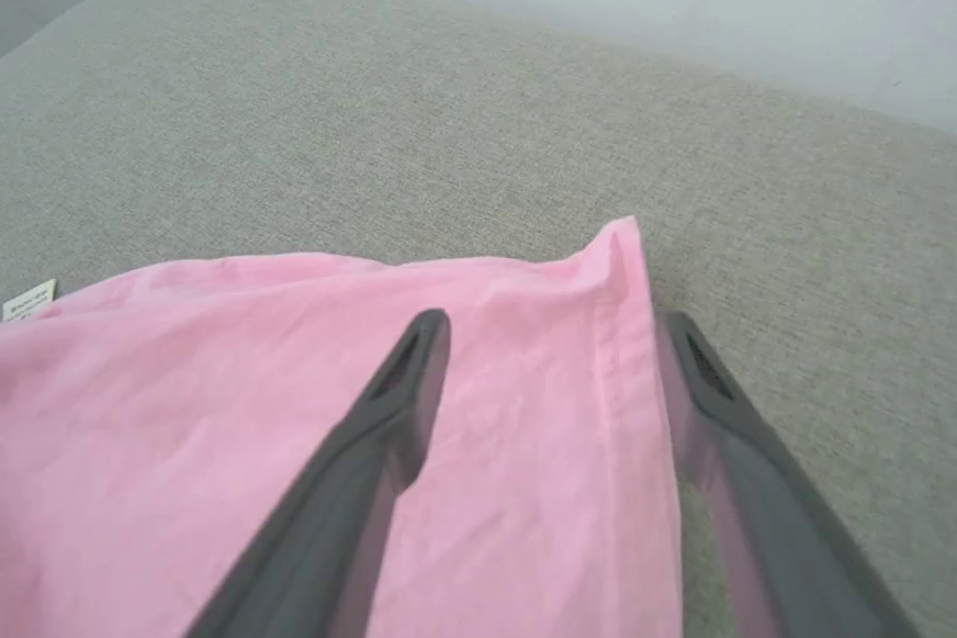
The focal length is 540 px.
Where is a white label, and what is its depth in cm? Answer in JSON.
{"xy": [35, 298], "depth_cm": 23.5}
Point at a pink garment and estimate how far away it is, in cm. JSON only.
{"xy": [93, 432], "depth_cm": 17.6}
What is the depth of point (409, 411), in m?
0.081
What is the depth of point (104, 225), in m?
0.257
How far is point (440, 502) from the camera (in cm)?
15.6
